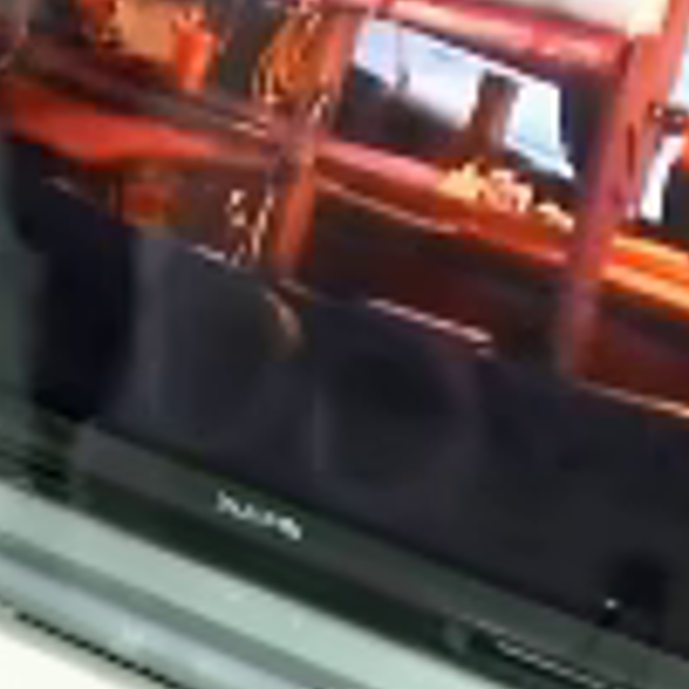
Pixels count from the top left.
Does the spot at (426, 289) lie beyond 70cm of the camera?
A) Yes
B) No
B
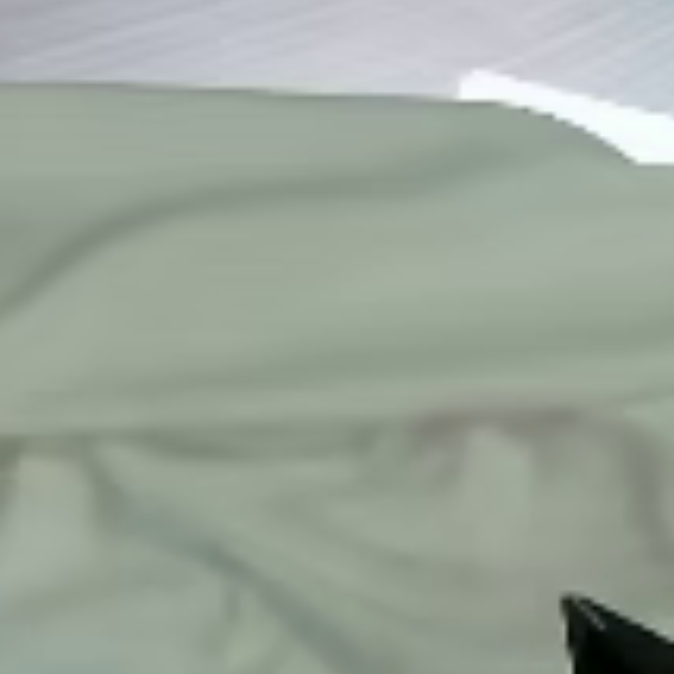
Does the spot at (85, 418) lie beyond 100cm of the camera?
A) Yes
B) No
B
